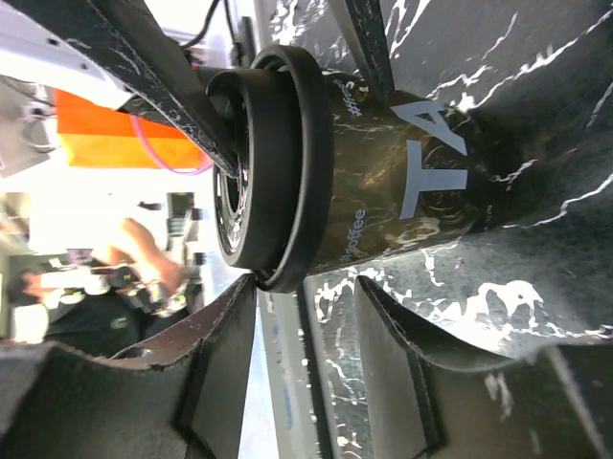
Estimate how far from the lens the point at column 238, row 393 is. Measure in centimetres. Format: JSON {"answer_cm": 10.5}
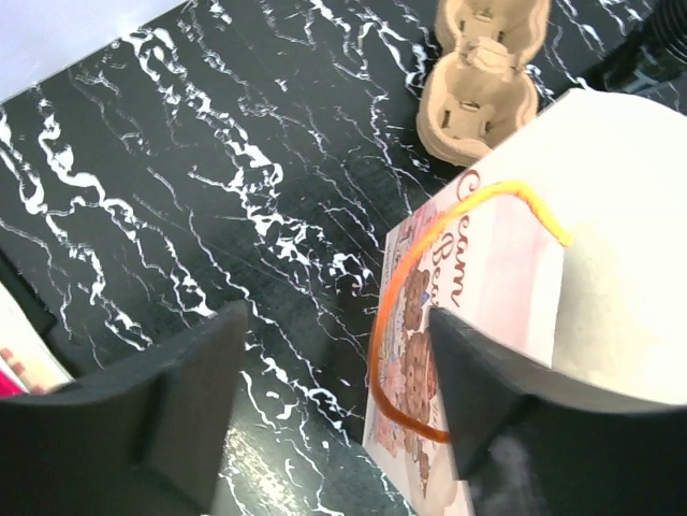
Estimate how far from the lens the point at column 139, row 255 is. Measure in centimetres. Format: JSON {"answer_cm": 39.2}
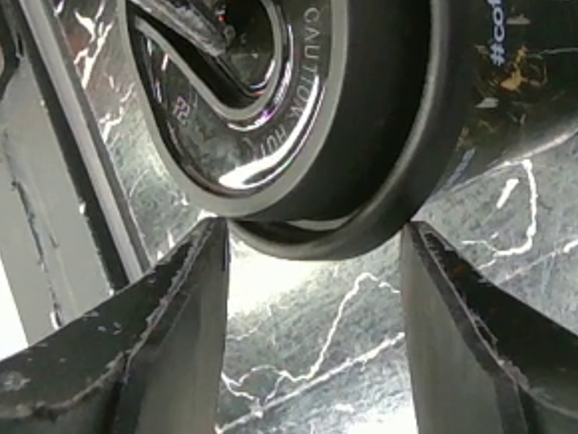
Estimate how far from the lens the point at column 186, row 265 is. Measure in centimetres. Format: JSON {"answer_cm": 11.8}
